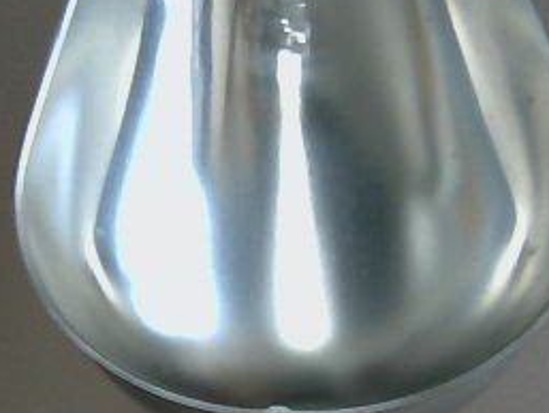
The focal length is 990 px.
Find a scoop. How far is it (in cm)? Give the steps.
Location: (306, 189)
Edge pixels: (21, 244), (480, 388)
Size in the image = √((480 − 21)² + (388 − 244)²) = 481 px
Physical size ≈ 6.1 cm
Distance from the camera = focal length × physical size / size in the image = 990 × 6.1 / 481 = 12.6 cm
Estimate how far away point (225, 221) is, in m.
0.12
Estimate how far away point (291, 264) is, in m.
0.12
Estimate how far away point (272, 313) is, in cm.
11.9
